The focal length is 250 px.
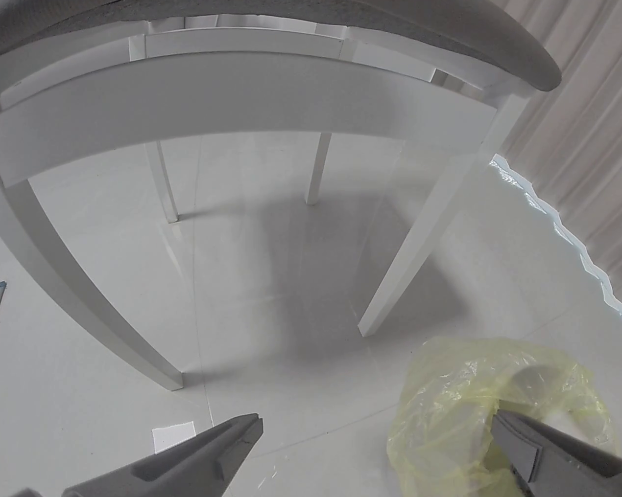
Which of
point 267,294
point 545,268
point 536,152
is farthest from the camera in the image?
point 536,152

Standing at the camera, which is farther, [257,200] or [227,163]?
[227,163]

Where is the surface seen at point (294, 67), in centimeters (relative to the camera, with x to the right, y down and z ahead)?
(-1.1, -8.5, 11.0)

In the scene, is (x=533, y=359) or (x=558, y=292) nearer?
(x=533, y=359)

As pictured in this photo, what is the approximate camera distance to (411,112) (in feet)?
0.464

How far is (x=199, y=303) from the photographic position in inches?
17.56

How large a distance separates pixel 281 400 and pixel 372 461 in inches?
6.58

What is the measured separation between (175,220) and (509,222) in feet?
3.554

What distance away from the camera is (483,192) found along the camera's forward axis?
36.24 inches

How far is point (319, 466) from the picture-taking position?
0.279m

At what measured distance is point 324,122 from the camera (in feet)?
0.450

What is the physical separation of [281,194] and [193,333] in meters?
0.411

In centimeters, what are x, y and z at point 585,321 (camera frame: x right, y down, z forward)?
(90.2, 20.7, 50.7)

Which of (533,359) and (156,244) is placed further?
(156,244)

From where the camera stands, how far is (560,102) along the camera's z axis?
789 millimetres

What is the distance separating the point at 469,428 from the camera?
131 millimetres

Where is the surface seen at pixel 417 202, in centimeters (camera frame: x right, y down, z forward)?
(32.8, -15.4, 75.5)

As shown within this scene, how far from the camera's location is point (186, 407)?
324 millimetres

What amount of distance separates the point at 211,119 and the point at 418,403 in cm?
24.3

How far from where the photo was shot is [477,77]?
0.144 metres

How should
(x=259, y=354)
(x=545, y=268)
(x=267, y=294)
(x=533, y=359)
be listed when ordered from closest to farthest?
(x=533, y=359)
(x=259, y=354)
(x=267, y=294)
(x=545, y=268)

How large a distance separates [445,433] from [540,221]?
4.088ft

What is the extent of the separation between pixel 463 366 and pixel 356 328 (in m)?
0.270
